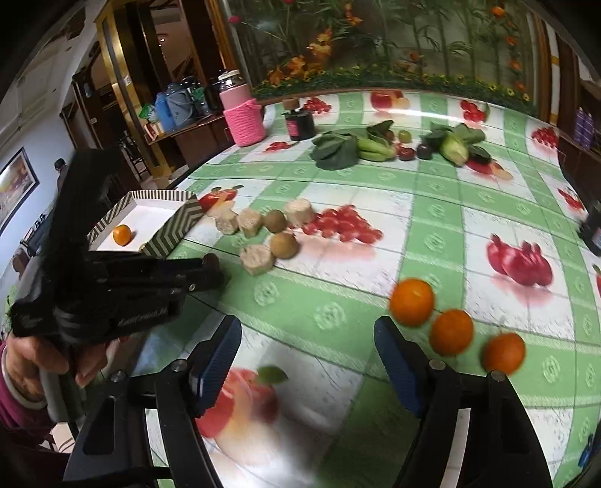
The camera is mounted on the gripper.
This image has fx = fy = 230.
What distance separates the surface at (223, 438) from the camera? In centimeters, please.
Estimated at 11.2 centimeters.

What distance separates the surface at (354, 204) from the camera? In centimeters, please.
Estimated at 24.8 centimeters.

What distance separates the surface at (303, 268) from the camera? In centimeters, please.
Estimated at 20.1 centimeters.

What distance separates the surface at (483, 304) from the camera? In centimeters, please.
Estimated at 14.0 centimeters.

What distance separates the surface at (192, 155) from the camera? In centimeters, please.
Estimated at 146.4 centimeters.

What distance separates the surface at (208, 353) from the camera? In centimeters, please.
Estimated at 8.2 centimeters.

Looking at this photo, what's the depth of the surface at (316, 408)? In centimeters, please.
The camera is 12.1 centimeters from the surface at (316, 408).

